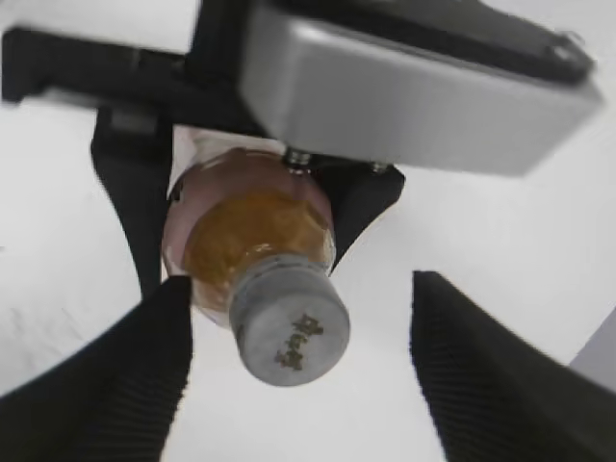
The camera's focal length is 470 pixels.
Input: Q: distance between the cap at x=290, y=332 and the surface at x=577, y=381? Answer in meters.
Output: 0.065 m
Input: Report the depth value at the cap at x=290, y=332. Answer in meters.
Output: 0.119 m
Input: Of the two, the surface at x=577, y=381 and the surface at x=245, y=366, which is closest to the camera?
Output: the surface at x=577, y=381
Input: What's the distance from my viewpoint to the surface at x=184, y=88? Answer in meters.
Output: 0.137 m
